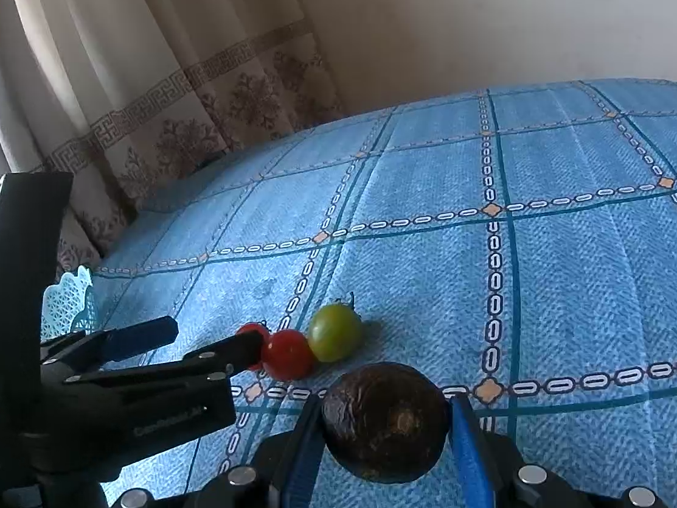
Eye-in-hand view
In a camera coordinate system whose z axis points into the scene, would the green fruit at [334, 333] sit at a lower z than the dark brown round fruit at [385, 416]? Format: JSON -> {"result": "no"}
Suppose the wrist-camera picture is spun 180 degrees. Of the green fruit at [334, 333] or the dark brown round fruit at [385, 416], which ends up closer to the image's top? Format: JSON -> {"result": "the dark brown round fruit"}
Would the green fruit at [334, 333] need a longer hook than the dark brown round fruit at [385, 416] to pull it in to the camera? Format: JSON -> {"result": "yes"}
